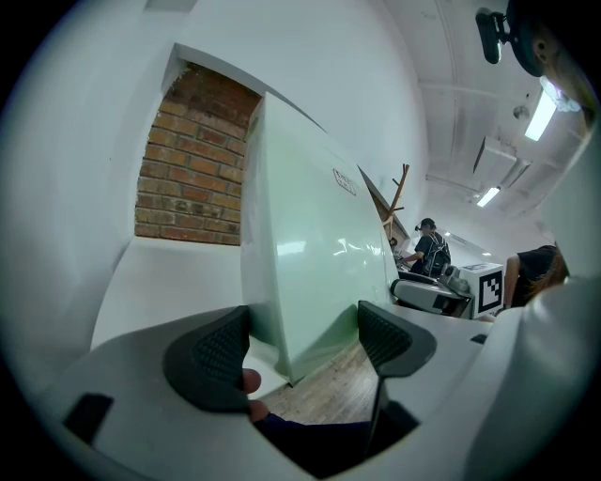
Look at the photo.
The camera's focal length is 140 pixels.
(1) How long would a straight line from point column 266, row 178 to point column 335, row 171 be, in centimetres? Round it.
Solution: Approximately 8cm.
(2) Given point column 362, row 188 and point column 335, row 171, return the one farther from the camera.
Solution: Point column 362, row 188.
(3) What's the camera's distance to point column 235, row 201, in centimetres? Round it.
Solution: Approximately 59cm.
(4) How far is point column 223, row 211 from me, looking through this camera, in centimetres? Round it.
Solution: Approximately 57cm.
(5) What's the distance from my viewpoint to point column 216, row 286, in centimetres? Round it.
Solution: Approximately 39cm.
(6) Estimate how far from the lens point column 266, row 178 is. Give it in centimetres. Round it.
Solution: Approximately 9cm.
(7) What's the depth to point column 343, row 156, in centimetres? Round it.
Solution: Approximately 15cm.
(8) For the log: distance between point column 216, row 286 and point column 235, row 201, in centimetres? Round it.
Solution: Approximately 37cm.
